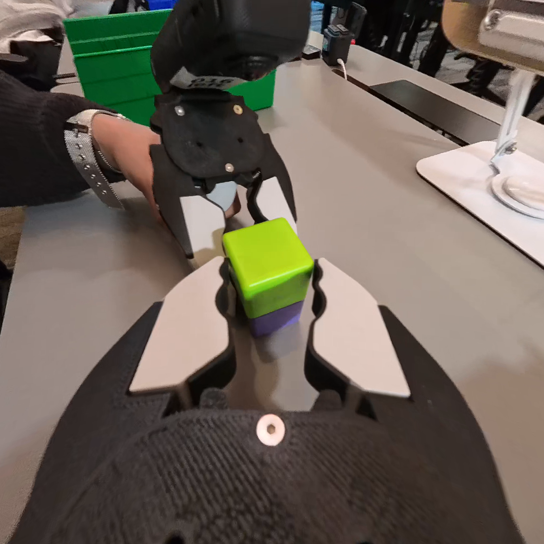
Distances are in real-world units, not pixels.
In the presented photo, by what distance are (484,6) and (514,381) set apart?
11.95 inches

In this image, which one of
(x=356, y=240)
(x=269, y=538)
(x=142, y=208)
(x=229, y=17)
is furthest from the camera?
(x=142, y=208)

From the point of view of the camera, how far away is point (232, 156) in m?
0.159

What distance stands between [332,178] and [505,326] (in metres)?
0.231

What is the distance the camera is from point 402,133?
1.201 feet

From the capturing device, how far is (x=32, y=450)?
5.66 inches

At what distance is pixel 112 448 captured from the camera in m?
0.050

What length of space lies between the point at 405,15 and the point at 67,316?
2189mm

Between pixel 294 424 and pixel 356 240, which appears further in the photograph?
pixel 356 240

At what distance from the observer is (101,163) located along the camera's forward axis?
0.206m

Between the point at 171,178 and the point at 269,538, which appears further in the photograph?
the point at 171,178

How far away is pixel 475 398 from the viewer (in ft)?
0.524

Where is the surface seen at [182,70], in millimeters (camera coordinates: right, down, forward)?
(-45, -102, 116)

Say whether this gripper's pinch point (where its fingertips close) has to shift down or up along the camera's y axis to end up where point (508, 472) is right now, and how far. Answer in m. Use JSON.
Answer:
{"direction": "down", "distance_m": 0.128}

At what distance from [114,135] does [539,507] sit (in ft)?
1.233

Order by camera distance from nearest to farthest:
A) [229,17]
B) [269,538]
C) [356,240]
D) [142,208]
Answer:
[269,538] → [229,17] → [356,240] → [142,208]

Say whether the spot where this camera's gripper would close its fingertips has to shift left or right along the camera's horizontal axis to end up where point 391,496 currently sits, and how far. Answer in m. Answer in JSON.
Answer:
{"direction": "right", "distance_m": 0.022}

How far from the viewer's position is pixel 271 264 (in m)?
0.123

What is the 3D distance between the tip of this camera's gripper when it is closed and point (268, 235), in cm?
1.9

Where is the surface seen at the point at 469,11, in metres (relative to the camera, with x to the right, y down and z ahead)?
(0.175, -0.230, 0.202)

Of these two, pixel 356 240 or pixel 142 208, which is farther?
pixel 142 208

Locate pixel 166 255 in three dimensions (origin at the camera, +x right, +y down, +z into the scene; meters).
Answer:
(-0.107, -0.016, 0.230)

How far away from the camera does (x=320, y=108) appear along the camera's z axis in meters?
0.417

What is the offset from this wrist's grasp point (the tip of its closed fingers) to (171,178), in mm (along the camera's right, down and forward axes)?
(-64, -52, -1)

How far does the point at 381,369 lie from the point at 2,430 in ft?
0.776

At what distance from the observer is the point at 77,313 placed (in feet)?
0.641

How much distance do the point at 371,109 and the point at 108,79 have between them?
1.337 ft
